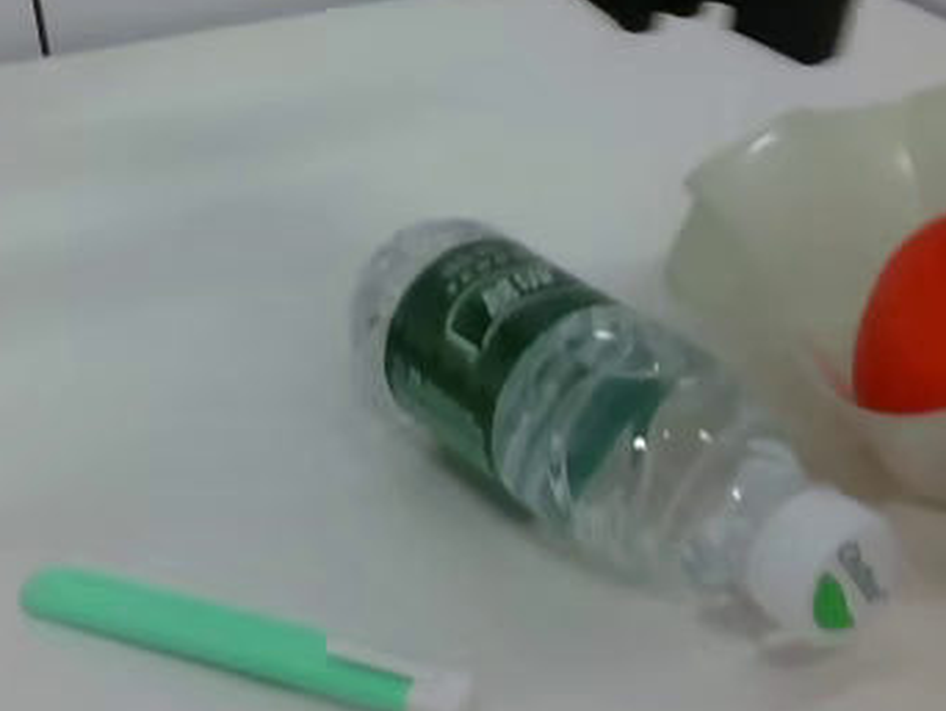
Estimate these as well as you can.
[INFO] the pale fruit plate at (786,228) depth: 51.4 centimetres
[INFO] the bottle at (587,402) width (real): 6.1 centimetres
